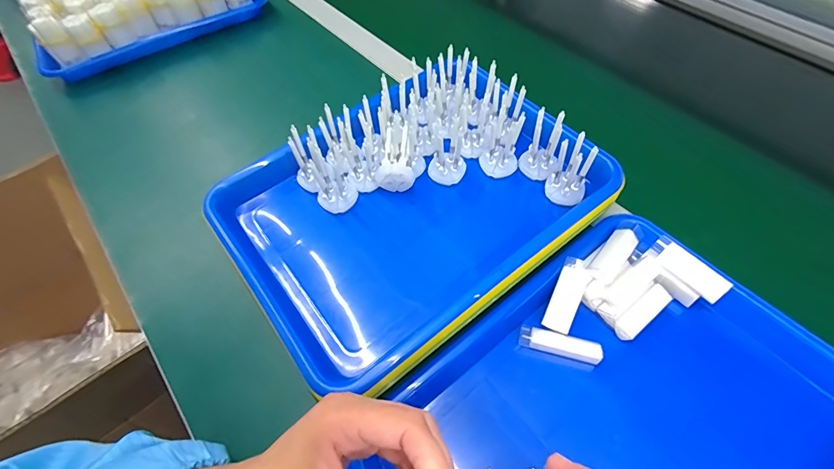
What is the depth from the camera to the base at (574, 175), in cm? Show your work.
Opposite edges: (584, 132), (553, 203)
Real size across the view ≈ 7.1 cm
Size in pixels = sqrt((584 - 553)^2 + (203 - 132)^2) = 77 px
Focal length ≈ 410 px
Distance = focal length * real size / size in pixels = 410 * 7.1 / 77 = 37.8 cm
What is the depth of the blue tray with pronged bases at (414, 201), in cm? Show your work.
Opposite edges: (302, 378), (612, 155)
Real size across the view ≈ 35.4 cm
Size in pixels = sqrt((612 - 302)^2 + (378 - 155)^2) = 382 px
Distance = focal length * real size / size in pixels = 410 * 35.4 / 382 = 38.0 cm
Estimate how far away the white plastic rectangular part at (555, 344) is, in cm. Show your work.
Opposite edges: (519, 334), (603, 356)
Real size across the view ≈ 7.2 cm
Size in pixels = sqrt((603 - 519)^2 + (356 - 334)^2) = 87 px
Distance = focal length * real size / size in pixels = 410 * 7.2 / 87 = 33.9 cm
